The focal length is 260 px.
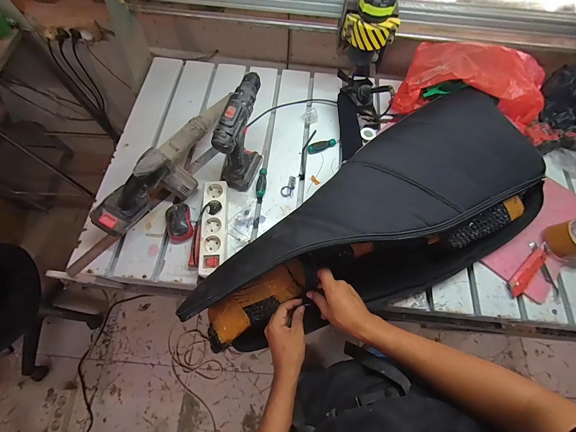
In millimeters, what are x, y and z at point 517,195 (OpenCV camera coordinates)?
(503, -44, 579)

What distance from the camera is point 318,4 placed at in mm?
675

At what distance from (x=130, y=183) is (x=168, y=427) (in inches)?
46.68

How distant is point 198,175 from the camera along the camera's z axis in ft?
2.24

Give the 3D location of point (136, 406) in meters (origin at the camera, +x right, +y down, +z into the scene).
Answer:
(-0.672, 0.842, 1.169)

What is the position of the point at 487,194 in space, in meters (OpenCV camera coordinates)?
(0.418, -0.045, 0.554)

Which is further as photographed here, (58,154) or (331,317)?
(58,154)

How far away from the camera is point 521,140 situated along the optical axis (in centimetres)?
58.9

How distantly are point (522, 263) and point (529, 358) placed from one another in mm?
1018

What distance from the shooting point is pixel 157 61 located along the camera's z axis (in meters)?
0.84

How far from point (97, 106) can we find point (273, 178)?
1085mm

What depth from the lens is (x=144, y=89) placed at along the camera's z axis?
0.80 m

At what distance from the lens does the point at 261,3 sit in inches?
27.42

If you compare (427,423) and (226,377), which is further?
(226,377)

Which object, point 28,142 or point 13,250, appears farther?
point 28,142

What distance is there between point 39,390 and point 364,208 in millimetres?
1597

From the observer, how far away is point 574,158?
70.1 centimetres

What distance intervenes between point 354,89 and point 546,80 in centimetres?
55.1

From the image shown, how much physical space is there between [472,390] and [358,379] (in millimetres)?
154

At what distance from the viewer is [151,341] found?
1.26m

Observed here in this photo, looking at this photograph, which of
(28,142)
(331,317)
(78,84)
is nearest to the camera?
(331,317)

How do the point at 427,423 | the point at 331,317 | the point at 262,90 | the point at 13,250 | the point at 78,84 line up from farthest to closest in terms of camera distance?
1. the point at 78,84
2. the point at 13,250
3. the point at 262,90
4. the point at 331,317
5. the point at 427,423

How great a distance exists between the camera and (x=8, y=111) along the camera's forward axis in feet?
4.09
